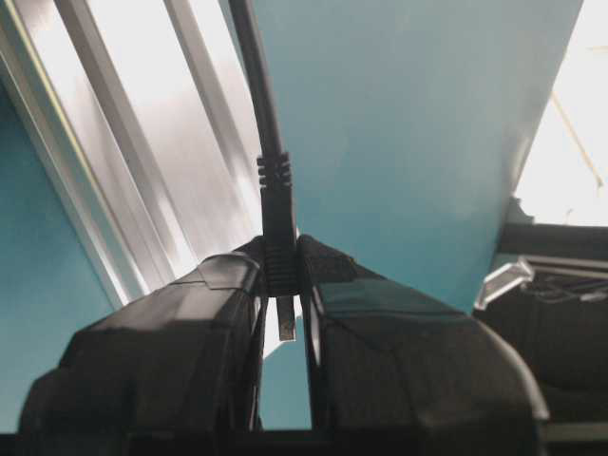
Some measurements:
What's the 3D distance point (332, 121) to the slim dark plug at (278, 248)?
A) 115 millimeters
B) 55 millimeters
A
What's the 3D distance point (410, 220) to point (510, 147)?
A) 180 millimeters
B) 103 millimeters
B
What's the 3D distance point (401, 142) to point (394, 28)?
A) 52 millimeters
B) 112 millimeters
A
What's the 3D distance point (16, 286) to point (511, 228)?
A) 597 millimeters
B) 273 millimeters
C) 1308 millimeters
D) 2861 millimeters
B
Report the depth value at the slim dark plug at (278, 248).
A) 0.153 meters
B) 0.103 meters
A
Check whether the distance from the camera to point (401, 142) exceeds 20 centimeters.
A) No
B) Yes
B
